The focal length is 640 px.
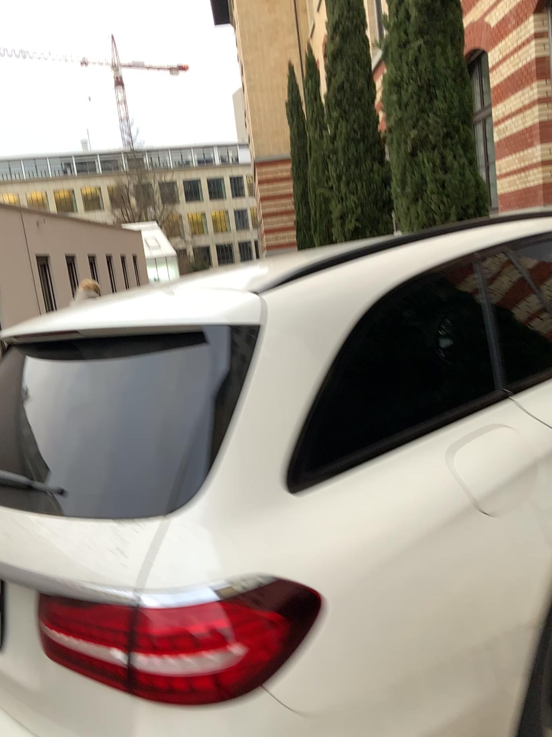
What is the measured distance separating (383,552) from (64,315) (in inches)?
34.6

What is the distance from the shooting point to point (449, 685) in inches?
45.8

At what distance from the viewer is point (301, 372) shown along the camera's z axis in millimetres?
1265

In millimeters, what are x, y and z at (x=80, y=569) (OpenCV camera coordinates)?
(-330, 338, 1084)

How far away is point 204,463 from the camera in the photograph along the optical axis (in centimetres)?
111

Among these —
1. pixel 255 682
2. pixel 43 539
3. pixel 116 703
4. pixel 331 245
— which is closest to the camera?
pixel 255 682

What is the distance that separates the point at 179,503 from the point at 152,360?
335 millimetres

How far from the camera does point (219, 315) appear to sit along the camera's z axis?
1281 mm

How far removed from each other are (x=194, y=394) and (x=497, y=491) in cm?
66

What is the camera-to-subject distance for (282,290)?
1.37 metres

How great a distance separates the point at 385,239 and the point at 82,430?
35.8 inches

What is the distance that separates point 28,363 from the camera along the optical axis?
166 centimetres

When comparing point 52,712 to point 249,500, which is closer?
point 249,500

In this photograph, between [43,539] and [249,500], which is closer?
[249,500]

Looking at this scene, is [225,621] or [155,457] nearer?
[225,621]

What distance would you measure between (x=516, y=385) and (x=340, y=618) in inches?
32.4

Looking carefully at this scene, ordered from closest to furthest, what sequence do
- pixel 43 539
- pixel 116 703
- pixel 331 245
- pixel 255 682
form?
1. pixel 255 682
2. pixel 116 703
3. pixel 43 539
4. pixel 331 245

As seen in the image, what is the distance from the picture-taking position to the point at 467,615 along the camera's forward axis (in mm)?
1204

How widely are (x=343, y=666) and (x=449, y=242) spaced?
111 centimetres

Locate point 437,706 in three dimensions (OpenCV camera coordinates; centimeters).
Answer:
(28, 59, 114)

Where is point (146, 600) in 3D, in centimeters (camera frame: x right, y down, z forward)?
(-20, 36, 101)

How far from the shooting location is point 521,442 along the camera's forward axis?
4.80 ft

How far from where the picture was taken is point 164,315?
4.35 ft
